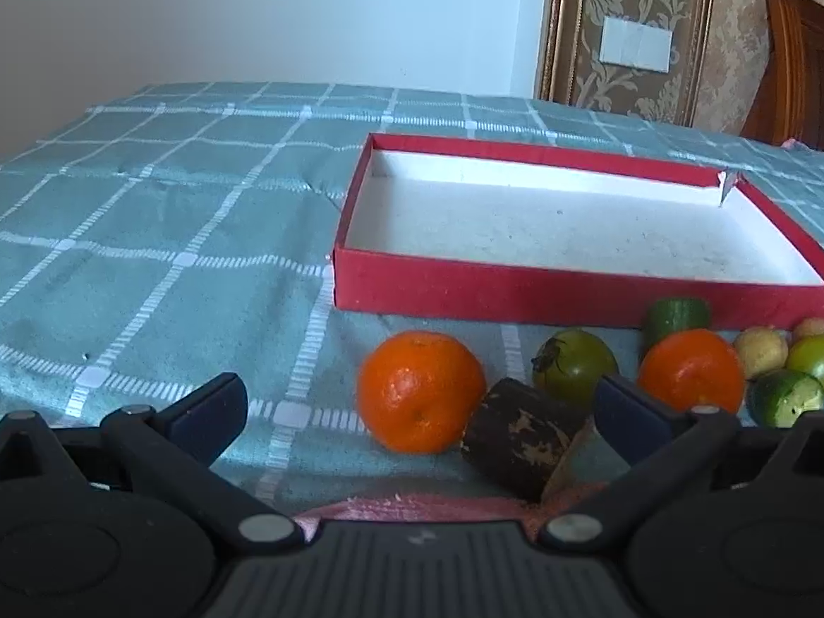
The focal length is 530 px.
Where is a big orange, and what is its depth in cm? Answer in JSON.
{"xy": [420, 392], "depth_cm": 16.0}
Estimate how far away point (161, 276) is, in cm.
25.9
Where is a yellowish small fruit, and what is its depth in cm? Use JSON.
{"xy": [760, 351], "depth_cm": 20.7}
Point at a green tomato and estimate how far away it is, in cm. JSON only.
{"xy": [576, 367], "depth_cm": 18.6}
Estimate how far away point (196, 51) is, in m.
0.82
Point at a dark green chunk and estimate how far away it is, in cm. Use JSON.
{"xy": [679, 314], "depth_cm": 20.7}
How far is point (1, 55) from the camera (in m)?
0.69
